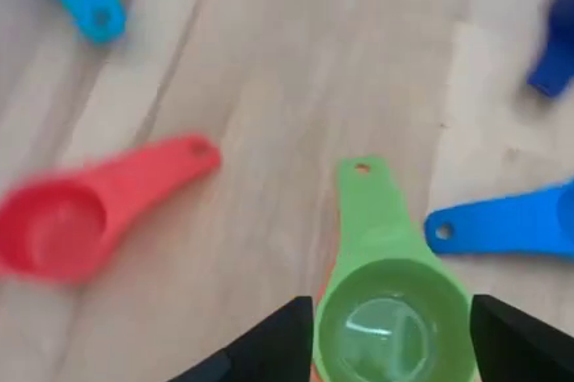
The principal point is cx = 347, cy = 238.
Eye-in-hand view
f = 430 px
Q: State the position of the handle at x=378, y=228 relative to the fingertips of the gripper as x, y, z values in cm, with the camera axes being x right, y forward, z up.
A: (0.4, 10.3, 2.4)
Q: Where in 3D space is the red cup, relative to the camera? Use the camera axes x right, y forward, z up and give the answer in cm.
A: (-16.5, 24.4, 1.2)
